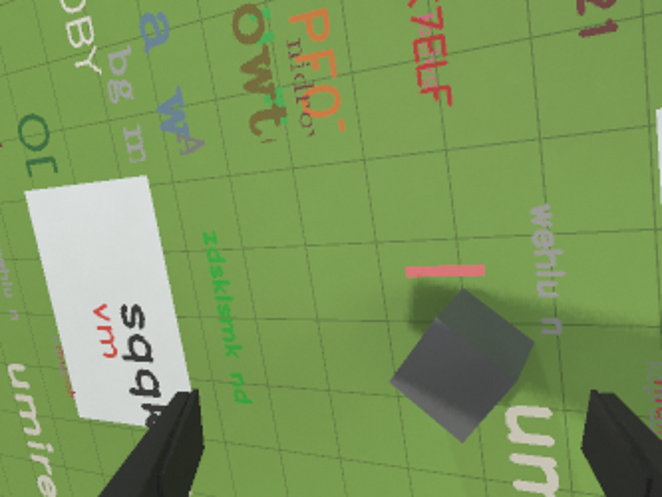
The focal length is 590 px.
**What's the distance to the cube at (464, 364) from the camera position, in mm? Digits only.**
166

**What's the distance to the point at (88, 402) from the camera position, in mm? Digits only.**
297

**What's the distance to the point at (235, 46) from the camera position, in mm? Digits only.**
208

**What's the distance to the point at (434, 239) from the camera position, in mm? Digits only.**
190

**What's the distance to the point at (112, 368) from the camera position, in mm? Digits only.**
282

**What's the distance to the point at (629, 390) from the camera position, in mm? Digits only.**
173

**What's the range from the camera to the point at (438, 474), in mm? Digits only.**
211

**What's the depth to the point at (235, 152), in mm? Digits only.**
219

